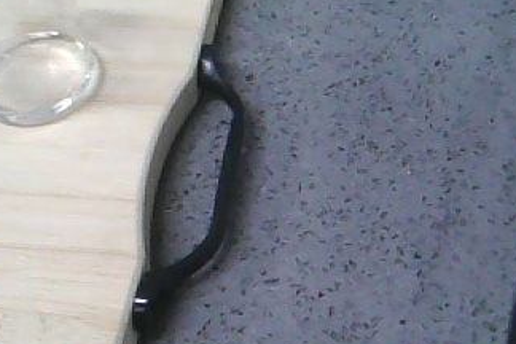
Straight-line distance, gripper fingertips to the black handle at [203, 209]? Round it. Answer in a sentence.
The separation between the fingertips and the black handle at [203, 209] measures 14 centimetres.
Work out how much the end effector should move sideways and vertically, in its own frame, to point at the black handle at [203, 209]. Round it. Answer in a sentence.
Move the gripper 2 centimetres to the left and 6 centimetres down.
